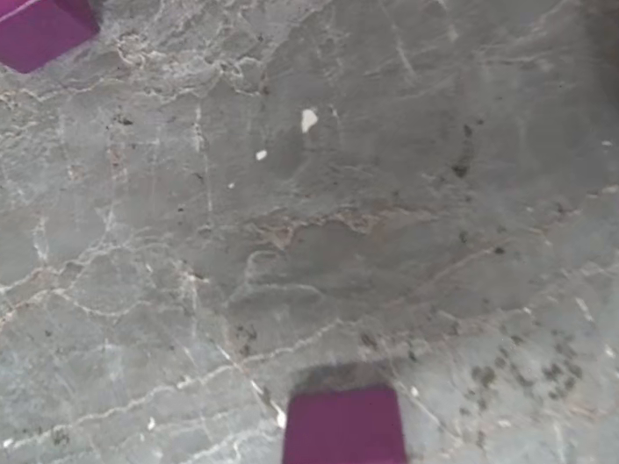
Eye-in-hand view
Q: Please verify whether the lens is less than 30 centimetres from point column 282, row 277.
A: Yes.
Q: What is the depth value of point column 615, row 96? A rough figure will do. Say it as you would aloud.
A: Sixteen centimetres.
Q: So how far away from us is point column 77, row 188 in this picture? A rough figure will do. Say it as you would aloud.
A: Seventeen centimetres.
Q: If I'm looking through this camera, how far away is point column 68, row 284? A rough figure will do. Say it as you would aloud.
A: Seventeen centimetres.
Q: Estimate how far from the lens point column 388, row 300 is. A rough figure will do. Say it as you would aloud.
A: Sixteen centimetres.
